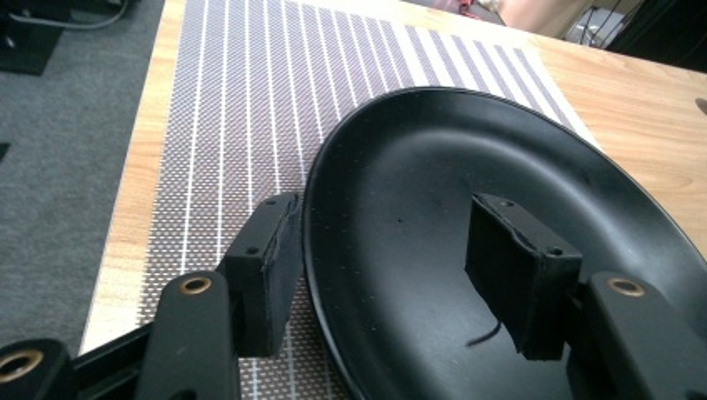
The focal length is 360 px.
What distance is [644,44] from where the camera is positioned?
1.295 m

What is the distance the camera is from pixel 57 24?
1.033 meters

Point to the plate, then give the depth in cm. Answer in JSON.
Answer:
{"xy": [467, 167], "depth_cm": 20.4}

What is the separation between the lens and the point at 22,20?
1.014 m

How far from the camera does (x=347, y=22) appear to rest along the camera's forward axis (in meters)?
0.275

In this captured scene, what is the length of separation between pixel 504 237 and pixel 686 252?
0.181 meters

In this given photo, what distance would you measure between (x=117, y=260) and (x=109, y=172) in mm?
898

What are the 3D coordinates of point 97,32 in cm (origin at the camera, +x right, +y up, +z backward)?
(-78.0, 51.1, -109.6)

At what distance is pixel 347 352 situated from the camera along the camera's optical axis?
0.096 m

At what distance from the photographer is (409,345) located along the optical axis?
0.138 meters

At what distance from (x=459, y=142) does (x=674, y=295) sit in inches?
5.32

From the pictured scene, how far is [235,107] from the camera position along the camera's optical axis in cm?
19.2

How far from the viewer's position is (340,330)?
3.92 inches

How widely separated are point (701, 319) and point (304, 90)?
0.777ft

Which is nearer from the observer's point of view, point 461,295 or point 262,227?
point 262,227

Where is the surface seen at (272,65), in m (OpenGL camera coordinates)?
(-0.049, 0.081, -0.220)

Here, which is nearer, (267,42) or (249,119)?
(249,119)
